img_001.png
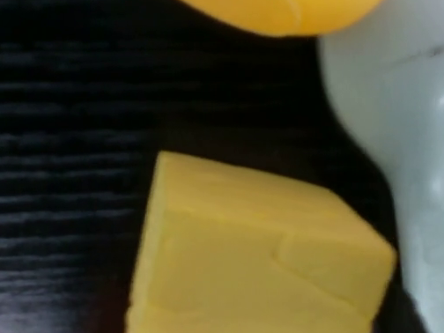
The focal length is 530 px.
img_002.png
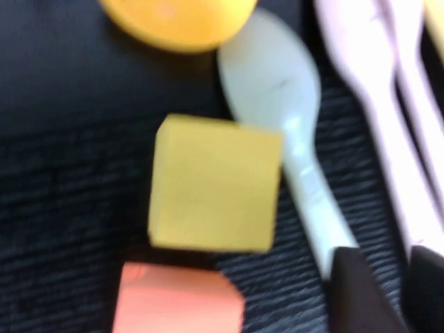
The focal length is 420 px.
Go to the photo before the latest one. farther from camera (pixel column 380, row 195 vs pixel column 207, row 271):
pixel column 380, row 195
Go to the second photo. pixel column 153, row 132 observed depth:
6 inches
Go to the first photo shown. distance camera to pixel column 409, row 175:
4 inches
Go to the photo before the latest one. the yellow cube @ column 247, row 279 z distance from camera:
3 inches
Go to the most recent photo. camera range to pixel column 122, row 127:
6 inches
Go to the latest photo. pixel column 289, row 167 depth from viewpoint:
7 inches
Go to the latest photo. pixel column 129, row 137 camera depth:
6 inches
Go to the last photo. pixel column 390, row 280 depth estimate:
7 inches
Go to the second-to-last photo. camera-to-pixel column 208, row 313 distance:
3 inches
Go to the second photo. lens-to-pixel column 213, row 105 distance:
6 inches
